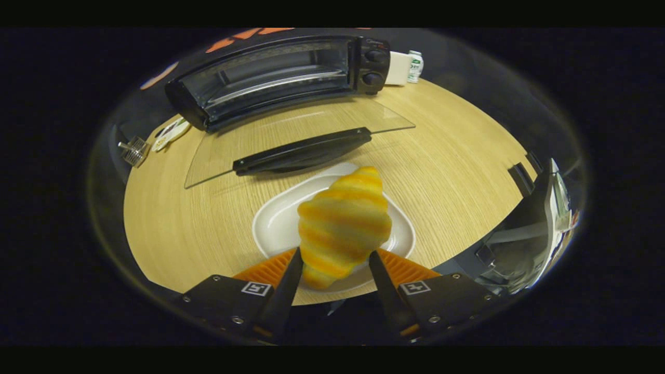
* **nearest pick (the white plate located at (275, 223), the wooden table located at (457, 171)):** The white plate
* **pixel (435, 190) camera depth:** 20.7 centimeters
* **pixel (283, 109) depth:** 26.0 centimeters
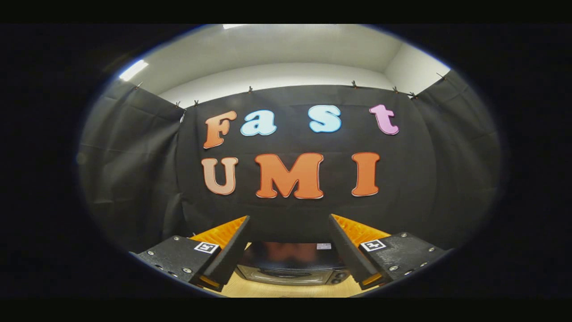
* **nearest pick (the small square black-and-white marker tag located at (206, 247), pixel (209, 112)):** The small square black-and-white marker tag located at (206, 247)
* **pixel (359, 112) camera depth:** 84.0 centimeters
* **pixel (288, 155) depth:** 87.0 centimeters
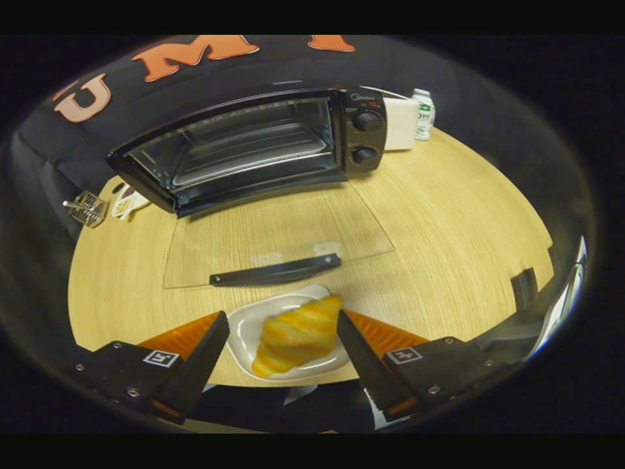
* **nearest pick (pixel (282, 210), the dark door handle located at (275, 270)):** The dark door handle located at (275, 270)
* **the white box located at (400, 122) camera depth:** 30.8 centimeters
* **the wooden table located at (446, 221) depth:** 29.2 centimeters
